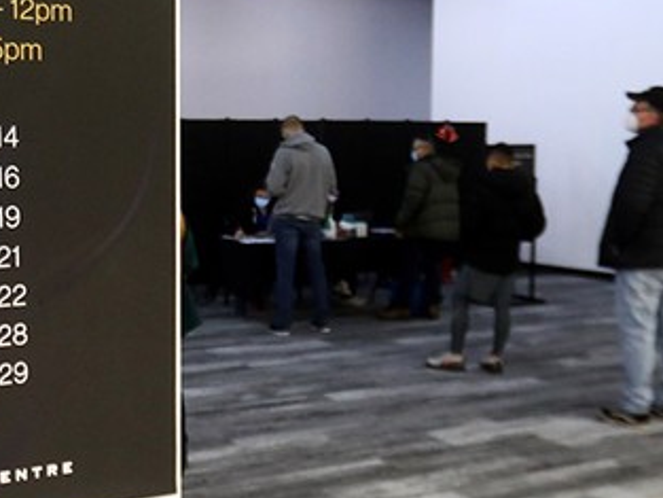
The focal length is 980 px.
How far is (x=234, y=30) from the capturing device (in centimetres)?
1252

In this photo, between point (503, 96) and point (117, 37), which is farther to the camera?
point (503, 96)

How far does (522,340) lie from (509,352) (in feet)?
1.54

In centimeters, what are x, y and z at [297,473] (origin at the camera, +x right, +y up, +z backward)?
(-15, -97, -426)

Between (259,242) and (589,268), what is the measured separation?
4240 millimetres

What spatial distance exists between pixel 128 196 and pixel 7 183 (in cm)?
25

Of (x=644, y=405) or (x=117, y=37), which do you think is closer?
(x=117, y=37)

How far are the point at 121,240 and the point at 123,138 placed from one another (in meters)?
0.21

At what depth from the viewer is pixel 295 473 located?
4262 mm

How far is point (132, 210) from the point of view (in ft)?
6.49

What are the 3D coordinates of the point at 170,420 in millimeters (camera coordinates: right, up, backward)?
(-348, -369, -2089)

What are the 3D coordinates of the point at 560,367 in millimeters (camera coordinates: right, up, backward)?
(1411, -745, -6479)

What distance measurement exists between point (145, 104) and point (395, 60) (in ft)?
40.4

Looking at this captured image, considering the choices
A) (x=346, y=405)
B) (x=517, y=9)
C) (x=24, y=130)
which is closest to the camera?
(x=24, y=130)

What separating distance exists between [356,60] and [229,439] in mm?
9589

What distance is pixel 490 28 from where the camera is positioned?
1138cm

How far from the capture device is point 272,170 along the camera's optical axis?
24.0ft

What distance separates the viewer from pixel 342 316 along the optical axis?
8282 mm

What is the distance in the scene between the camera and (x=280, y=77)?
1292 cm

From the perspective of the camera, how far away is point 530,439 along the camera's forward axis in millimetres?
4901

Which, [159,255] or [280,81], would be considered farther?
[280,81]

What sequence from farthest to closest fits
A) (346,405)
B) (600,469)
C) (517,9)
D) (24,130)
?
(517,9) > (346,405) > (600,469) > (24,130)

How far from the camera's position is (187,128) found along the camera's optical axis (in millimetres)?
8734
